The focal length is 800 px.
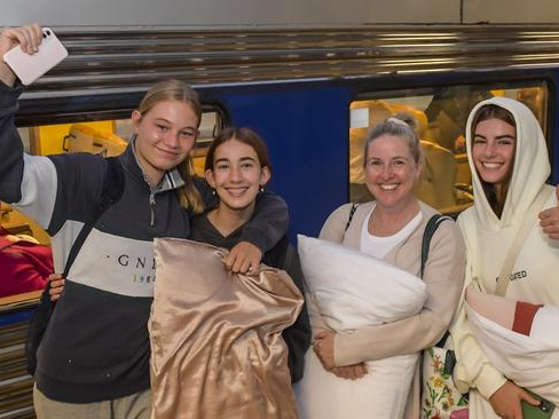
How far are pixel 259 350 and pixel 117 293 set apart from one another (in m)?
0.39

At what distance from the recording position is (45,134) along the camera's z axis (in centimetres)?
290

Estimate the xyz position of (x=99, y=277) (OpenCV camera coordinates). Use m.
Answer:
(-0.46, 0.17, 2.04)

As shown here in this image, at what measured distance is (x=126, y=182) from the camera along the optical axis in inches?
82.1

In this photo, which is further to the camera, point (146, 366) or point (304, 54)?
point (304, 54)

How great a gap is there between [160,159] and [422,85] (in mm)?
1829

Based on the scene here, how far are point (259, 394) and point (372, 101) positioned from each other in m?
1.86

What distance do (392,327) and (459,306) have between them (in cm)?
31

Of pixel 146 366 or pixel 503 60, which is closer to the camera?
pixel 146 366

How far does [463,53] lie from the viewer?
367cm

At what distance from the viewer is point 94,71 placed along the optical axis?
2.62 metres

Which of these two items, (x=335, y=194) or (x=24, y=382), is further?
(x=335, y=194)

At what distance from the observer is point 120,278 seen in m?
2.05

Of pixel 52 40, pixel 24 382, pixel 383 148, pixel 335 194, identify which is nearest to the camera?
pixel 52 40

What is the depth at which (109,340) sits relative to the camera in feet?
6.73

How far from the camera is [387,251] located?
2335mm

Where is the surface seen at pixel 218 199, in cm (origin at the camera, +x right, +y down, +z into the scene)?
(-17, -3, 228)

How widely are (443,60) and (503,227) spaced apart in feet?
4.58

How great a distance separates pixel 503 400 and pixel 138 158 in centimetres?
124

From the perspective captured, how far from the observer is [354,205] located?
2.58 metres

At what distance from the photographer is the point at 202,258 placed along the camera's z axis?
2.00 m

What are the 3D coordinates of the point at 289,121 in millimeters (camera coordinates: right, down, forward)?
(38, -344, 3145)

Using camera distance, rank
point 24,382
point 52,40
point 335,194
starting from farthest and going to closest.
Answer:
point 335,194, point 24,382, point 52,40
